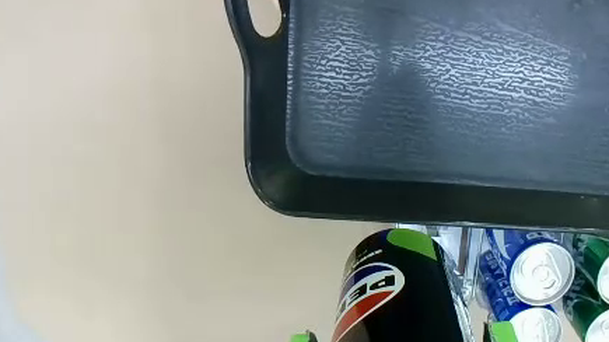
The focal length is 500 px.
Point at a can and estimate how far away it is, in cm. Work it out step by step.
Location: (539, 264)
Endpoints: (508, 272), (562, 245)
Span in the image = sqrt((562 - 508)^2 + (272 - 245)^2) = 60 px
Physical span: about 4.8 cm
Distance from the camera = focal length * physical span / span in the image = 500 * 4.8 / 60 = 40.0 cm
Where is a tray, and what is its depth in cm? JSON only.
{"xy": [527, 51], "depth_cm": 30.3}
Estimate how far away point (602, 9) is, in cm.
28.9
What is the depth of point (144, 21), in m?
0.45
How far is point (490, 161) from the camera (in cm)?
33.0
